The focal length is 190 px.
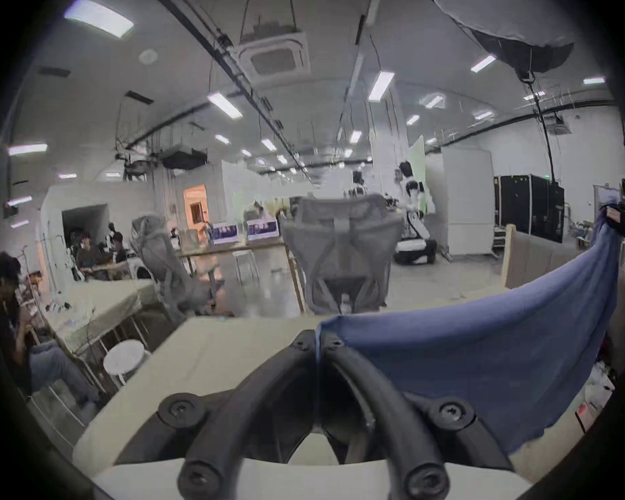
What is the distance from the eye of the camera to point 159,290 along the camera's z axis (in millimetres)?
1148

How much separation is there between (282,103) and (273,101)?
0.34m

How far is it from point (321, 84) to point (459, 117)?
533.3 cm

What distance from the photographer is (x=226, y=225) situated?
1.89 m

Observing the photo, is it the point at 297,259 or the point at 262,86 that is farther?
the point at 262,86

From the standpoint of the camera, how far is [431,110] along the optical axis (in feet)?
16.08

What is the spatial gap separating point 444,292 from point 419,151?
265.6cm

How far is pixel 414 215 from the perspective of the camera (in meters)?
2.62

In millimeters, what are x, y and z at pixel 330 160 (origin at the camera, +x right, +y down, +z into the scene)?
(733, -3709, 7431)

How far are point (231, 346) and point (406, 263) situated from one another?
103.44 inches

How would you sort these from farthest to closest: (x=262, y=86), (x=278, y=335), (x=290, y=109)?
(x=290, y=109) → (x=262, y=86) → (x=278, y=335)

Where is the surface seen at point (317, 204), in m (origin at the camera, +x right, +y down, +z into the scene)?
(0.019, -0.174, 0.713)

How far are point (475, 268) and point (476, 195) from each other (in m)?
1.18

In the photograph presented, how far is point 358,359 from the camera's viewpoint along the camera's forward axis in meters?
0.08

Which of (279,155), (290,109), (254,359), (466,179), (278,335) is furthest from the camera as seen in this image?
(279,155)

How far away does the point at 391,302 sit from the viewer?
1.80 meters

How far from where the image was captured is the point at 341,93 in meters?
4.91

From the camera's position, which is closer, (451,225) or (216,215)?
(451,225)

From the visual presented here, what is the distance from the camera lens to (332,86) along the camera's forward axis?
465.5cm

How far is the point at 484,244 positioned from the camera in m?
2.39

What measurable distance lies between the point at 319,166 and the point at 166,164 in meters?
5.86

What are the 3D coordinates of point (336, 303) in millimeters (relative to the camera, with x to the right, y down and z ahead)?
(117, 265, 927)

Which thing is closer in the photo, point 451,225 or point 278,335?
point 278,335
